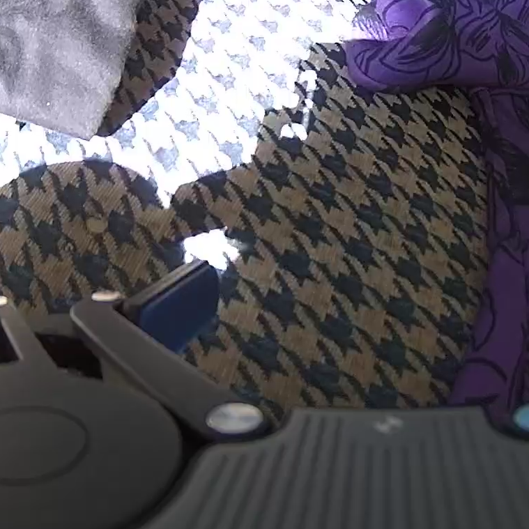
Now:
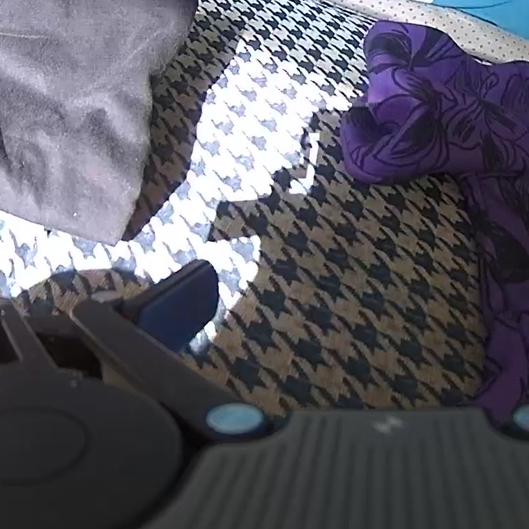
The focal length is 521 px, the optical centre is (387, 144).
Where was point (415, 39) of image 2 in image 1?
out of view
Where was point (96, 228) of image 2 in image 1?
[70, 118]
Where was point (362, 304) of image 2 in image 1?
[357, 216]
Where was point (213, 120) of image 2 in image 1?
[210, 18]
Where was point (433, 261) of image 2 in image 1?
[438, 177]
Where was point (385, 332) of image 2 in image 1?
[381, 249]
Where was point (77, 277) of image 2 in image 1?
[46, 173]
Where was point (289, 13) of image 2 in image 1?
out of view
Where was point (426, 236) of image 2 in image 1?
[431, 150]
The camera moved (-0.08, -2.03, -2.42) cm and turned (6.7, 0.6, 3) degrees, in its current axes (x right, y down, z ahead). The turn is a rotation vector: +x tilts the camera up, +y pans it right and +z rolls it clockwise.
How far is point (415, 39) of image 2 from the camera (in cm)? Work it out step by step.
Match in image 1: out of view, so can't triangulate
Estimated depth ~ 34.9 cm
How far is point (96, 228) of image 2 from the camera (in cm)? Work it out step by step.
Match in image 1: (70, 118)
Lens distortion: too large to triangulate
Estimated depth ~ 21.3 cm
